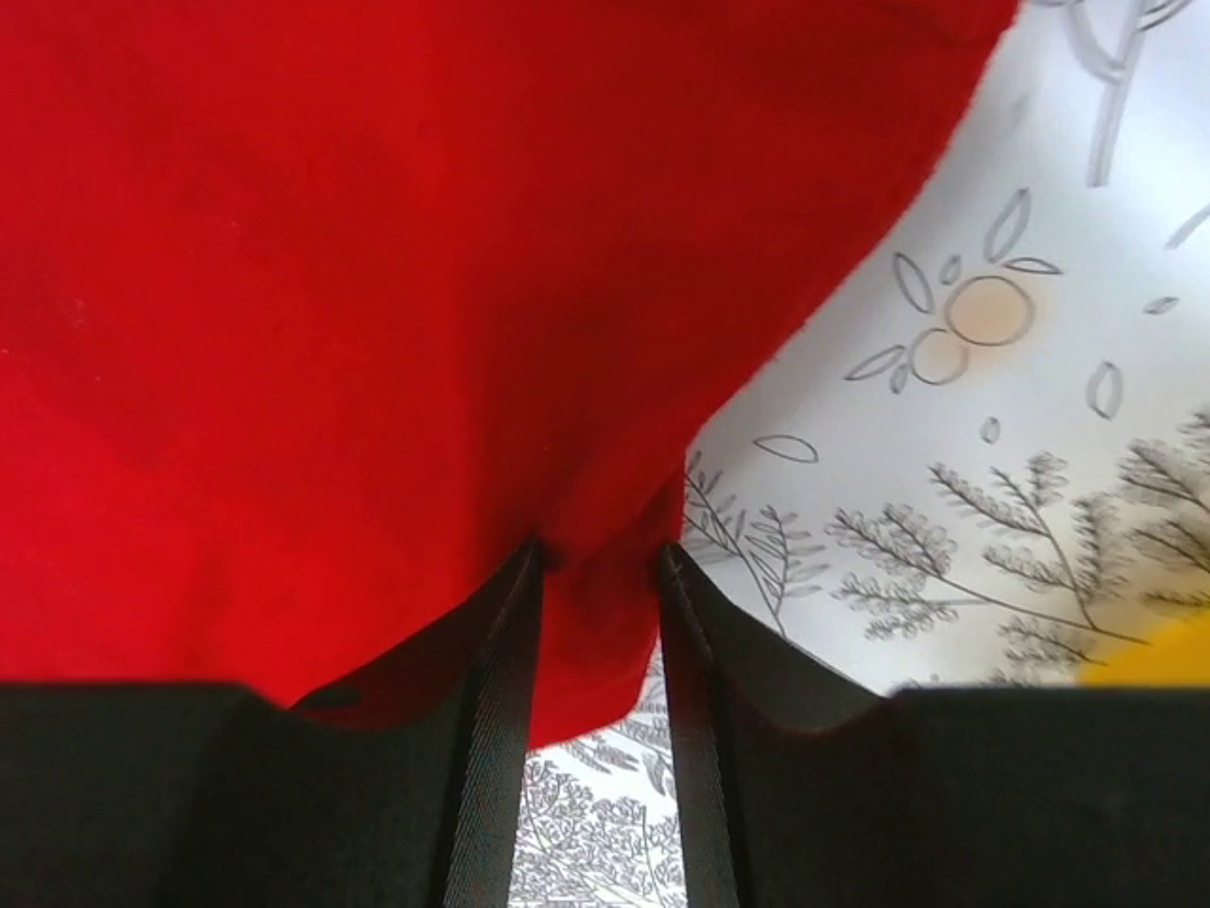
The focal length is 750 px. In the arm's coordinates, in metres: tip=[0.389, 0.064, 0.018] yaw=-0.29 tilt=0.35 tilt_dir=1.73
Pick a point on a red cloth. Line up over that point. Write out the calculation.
Red cloth: at (384, 292)
Going straight down, the gripper lands at: (598, 557)
Error right in the image ≈ -0.038 m
Error up in the image ≈ 0.052 m
Image right, in the arm's axes = (cos(yaw), sin(yaw)) = (cos(-0.29), sin(-0.29)) = (0.958, -0.286)
Image up, in the arm's axes = (-sin(yaw), cos(yaw)) = (0.286, 0.958)
Move = error right · image right + error up · image up = -0.038 · (0.958, -0.286) + 0.052 · (0.286, 0.958) = (-0.022, 0.061) m
Target = tip + move = (0.389, 0.064) + (-0.022, 0.061) = (0.367, 0.125) m
Distance to move = √((-0.022)² + 0.061²) = 0.065 m
Lined up already (within 0.02 m)? 0.065 ≥ 0.02, so no
